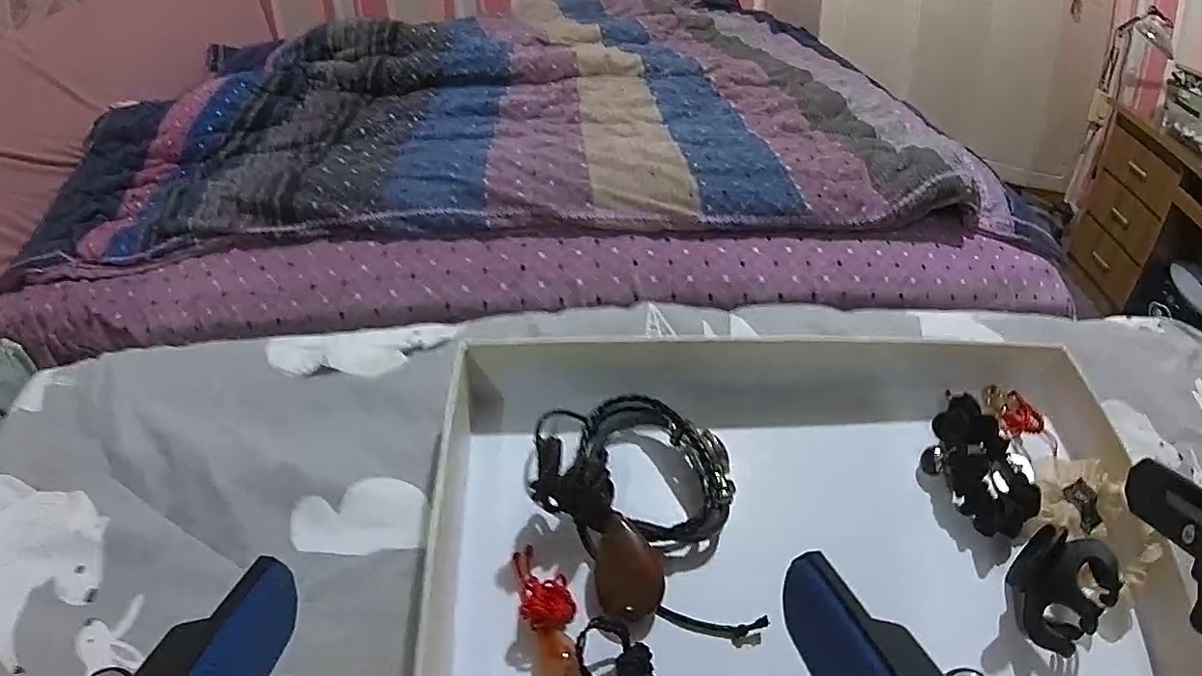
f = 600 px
### check: width of the brown teardrop pendant @ [630, 571] < 5 centimetres?
yep

### Checking: how far is the brown teardrop pendant @ [630, 571] from the striped quilt @ [630, 113] in cm?
~107.9 centimetres

### For this image, determine the depth of the striped quilt. Measure in cm.
~107.2 centimetres

